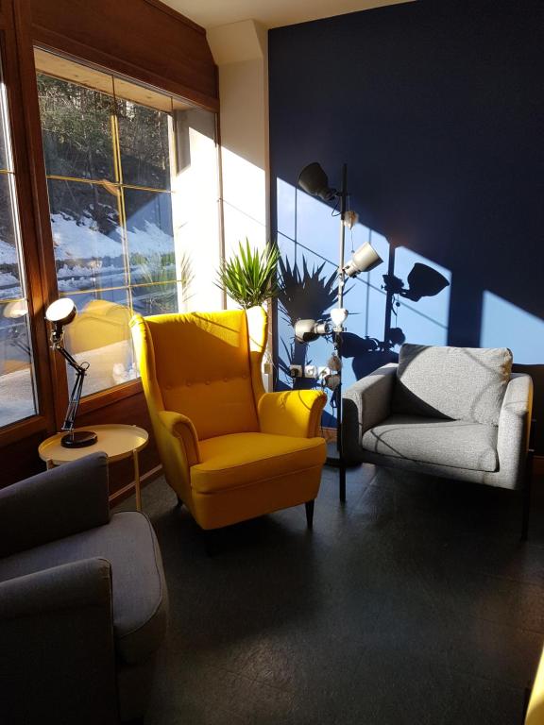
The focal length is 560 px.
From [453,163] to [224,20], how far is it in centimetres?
173

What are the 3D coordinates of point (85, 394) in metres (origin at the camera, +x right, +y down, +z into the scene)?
(-1.01, 0.17, 3.06)

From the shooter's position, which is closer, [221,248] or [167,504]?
[167,504]

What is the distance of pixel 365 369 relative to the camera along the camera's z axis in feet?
13.0

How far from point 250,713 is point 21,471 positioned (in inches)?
58.5

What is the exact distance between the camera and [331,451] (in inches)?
151

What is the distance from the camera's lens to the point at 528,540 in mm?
2738

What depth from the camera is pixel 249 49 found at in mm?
3760

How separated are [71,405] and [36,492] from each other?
693 millimetres

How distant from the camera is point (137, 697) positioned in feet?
5.30

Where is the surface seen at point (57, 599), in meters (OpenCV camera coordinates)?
(-0.55, 0.60, 1.44)

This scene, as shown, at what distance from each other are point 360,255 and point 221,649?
233 cm

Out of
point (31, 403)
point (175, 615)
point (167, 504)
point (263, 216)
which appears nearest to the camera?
point (175, 615)

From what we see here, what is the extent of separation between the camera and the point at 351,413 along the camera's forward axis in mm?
3061

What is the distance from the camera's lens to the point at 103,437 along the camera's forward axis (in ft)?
8.93

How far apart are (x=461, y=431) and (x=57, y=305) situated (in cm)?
210

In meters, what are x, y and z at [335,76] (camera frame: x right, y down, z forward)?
(0.42, -1.87, 3.69)

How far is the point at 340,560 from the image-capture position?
258 centimetres

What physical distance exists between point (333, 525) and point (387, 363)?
135 centimetres

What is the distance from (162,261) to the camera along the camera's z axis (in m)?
3.66

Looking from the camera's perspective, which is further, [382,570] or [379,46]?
[379,46]

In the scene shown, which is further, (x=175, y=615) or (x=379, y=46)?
(x=379, y=46)

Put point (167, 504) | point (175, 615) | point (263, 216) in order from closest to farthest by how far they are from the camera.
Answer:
point (175, 615), point (167, 504), point (263, 216)
